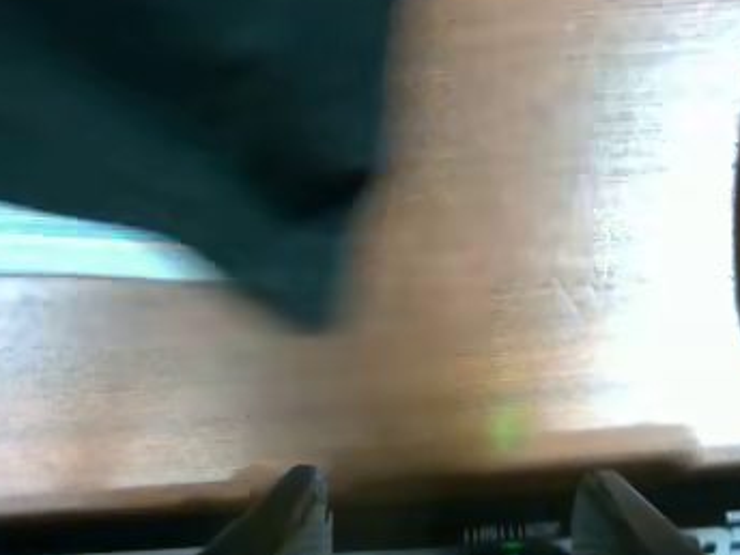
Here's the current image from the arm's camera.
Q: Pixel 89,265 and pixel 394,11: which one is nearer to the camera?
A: pixel 394,11
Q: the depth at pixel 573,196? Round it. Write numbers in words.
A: twenty-three centimetres
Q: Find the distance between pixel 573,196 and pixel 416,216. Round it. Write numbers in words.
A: five centimetres
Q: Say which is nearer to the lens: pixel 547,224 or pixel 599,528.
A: pixel 599,528
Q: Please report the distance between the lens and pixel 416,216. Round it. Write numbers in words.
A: twenty-four centimetres
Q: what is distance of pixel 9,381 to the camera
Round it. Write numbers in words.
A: thirty-one centimetres
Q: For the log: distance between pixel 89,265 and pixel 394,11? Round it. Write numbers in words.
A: fifteen centimetres
